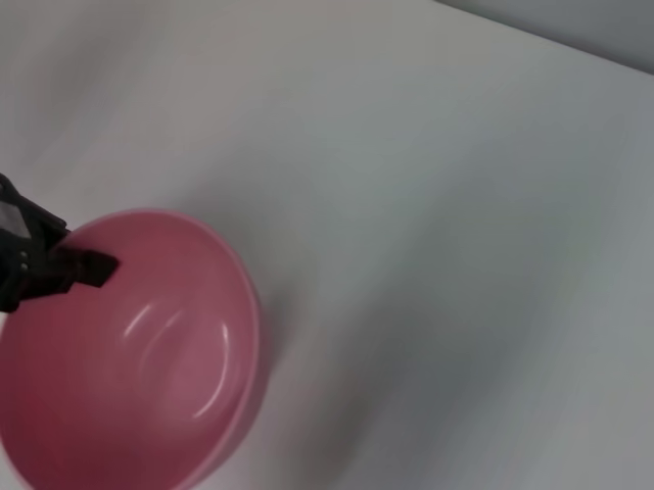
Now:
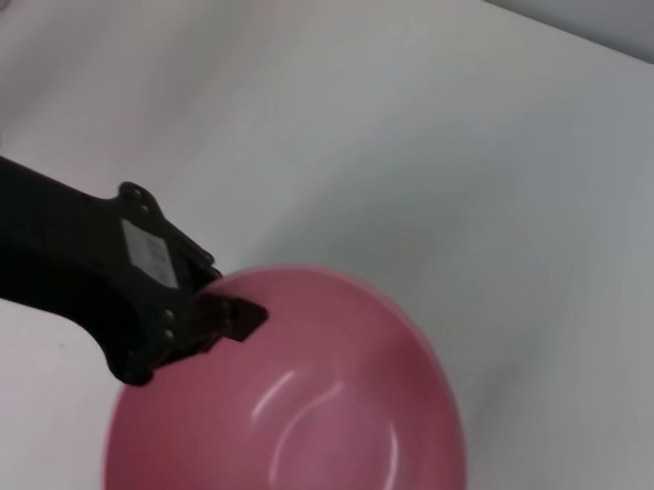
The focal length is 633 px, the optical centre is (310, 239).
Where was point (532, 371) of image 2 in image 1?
[464, 344]
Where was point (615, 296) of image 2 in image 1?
[540, 268]
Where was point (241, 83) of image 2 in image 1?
[178, 79]
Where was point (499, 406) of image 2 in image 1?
[433, 381]
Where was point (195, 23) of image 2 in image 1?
[131, 22]
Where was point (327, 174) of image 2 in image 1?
[264, 164]
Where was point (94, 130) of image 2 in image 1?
[34, 132]
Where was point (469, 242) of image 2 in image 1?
[401, 223]
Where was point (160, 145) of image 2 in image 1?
[100, 143]
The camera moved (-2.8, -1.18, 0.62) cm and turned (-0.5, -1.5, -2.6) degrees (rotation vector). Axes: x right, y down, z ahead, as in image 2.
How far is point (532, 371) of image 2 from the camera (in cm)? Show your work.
Same point in image 1: (464, 344)
Lens distortion: small
With the camera's turn undone = (464, 344) rotated by (0.5, 1.5, 2.6) degrees = (477, 346)
Parallax in x = 477 − 532 = -55 px
Pixels from centre = 477 − 310 = 167 px
Depth = (focal length × move right − pixels from centre × move ahead) ÷ parallax = (633 × (-2.8) − 167 × 0.62) ÷ (-55) = (-1772.4 − 103.54) ÷ (-55) = -1875.94 ÷ (-55) = 34.1 cm
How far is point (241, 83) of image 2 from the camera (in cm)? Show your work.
Same point in image 1: (178, 79)
Lens distortion: small
With the camera's turn undone = (178, 79) rotated by (0.5, 1.5, 2.6) degrees = (202, 68)
Parallax in x = 202 − 241 = -39 px
Pixels from centre = 202 − 310 = -108 px
Depth = (focal length × move right − pixels from centre × move ahead) ÷ parallax = (633 × (-2.8) − (-108) × 0.62) ÷ (-39) = (-1772.4 − (-66.96)) ÷ (-39) = -1705.44 ÷ (-39) = 43.7 cm
